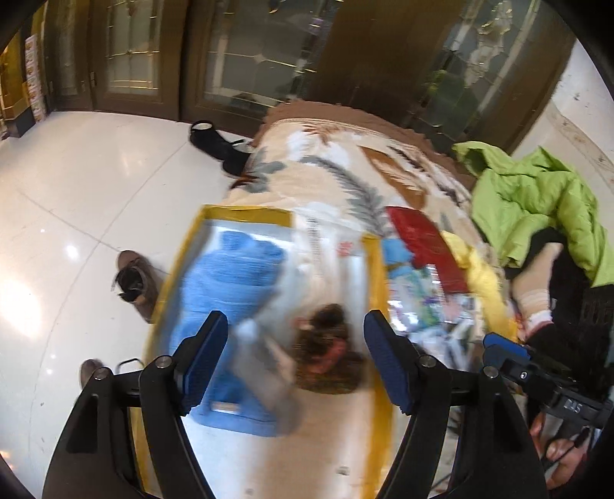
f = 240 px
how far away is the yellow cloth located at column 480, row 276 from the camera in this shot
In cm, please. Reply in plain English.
Along the camera's viewing axis, the yellow cloth located at column 480, row 276 is 26.6 cm out.
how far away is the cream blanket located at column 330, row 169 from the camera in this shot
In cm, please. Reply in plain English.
Along the camera's viewing axis, the cream blanket located at column 330, row 169 is 34.5 cm out.
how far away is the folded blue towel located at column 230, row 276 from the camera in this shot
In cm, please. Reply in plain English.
Along the camera's viewing axis, the folded blue towel located at column 230, row 276 is 17.1 cm out.
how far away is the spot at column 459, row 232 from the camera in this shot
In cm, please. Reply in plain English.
Along the camera's viewing axis, the spot at column 459, row 232 is 37.6 cm out.
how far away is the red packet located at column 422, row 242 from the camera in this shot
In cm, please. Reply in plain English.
Along the camera's viewing axis, the red packet located at column 422, row 242 is 27.8 cm out.
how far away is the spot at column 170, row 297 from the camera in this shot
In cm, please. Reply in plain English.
Along the camera's viewing axis, the spot at column 170, row 297 is 16.5 cm out.
